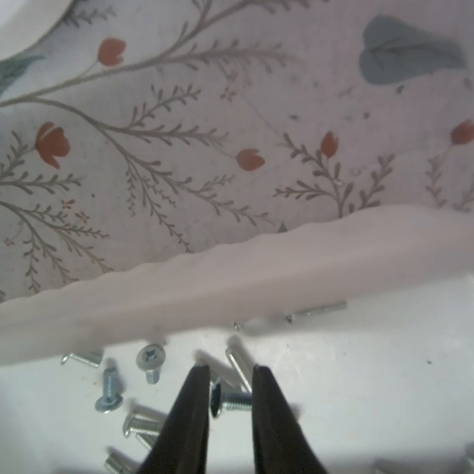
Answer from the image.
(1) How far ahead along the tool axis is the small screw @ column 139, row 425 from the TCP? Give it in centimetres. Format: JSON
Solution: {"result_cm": 1.5}
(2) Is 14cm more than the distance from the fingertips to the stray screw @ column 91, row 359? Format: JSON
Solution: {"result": true}
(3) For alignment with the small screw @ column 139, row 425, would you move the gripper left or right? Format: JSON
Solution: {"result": "left"}
